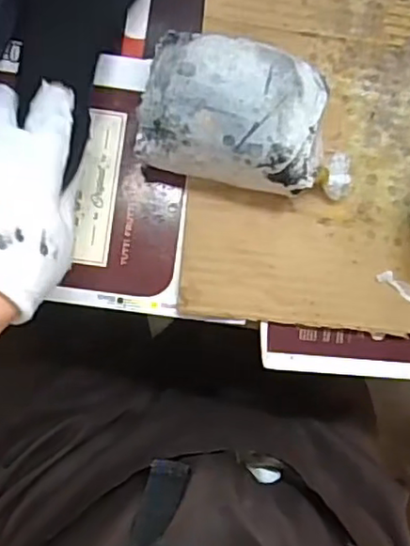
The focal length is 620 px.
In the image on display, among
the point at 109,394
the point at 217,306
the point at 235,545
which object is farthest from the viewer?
the point at 109,394

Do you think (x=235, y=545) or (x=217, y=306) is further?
(x=217, y=306)

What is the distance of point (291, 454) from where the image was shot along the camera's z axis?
45.5cm

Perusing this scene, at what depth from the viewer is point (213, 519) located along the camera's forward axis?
0.370m

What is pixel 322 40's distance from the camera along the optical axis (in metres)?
0.440

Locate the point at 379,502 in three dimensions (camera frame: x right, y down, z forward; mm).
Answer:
(143, 188, 489)

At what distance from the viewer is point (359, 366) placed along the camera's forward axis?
433 millimetres

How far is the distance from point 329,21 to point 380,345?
0.754ft

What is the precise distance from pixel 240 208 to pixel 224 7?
0.456 feet

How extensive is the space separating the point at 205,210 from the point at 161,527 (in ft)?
0.671

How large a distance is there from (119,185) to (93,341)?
0.197 m

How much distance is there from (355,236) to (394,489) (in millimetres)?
226

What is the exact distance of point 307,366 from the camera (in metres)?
0.423

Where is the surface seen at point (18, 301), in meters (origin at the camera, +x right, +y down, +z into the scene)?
(-0.091, 0.014, 0.307)

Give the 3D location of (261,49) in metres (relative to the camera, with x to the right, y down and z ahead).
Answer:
(0.034, -0.131, 0.375)

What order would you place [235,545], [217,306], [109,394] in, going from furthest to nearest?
[109,394] > [217,306] > [235,545]

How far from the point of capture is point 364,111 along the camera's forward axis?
43.9cm

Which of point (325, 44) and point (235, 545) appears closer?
point (235, 545)

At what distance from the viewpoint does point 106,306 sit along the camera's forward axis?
1.368 feet

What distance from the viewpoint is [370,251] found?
0.427 meters

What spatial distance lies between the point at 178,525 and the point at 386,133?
0.978 ft

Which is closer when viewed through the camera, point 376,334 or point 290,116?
point 290,116

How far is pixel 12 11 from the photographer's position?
42.5cm
